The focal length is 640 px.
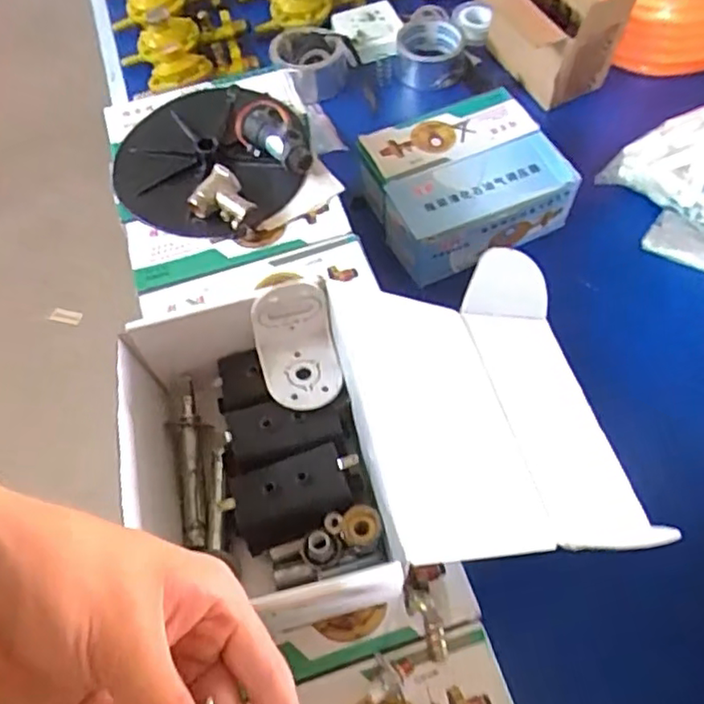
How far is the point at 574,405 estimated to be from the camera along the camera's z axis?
0.530 meters

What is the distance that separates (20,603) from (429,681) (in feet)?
0.767

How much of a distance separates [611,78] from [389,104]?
291 mm

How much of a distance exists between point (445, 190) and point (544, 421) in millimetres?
262

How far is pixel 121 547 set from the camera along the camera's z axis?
0.798 feet

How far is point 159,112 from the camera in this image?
23.64 inches

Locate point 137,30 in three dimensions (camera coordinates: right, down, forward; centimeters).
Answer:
(-30.2, -45.1, 90.1)

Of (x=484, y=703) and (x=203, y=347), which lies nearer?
(x=484, y=703)

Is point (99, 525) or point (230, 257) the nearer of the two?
point (99, 525)

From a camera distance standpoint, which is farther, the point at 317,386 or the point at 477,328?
the point at 477,328

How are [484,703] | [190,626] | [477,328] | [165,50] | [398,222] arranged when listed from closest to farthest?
[190,626]
[484,703]
[477,328]
[398,222]
[165,50]

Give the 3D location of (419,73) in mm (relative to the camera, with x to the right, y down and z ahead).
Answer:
(90, -372, 855)

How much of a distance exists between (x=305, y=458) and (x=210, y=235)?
235 mm

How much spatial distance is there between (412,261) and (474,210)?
82mm

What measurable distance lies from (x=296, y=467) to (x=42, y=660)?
18.0 cm

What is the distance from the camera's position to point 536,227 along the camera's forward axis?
684mm

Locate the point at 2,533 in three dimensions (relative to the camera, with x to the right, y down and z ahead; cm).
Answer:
(-12.2, 6.3, 22.4)

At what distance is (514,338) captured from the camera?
500 millimetres

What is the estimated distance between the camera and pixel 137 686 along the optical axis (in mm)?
221

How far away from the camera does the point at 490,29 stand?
868 mm

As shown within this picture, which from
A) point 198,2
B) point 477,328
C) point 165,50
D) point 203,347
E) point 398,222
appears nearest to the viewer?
point 203,347

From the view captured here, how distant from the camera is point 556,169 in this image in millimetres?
660

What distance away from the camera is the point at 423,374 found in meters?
0.482
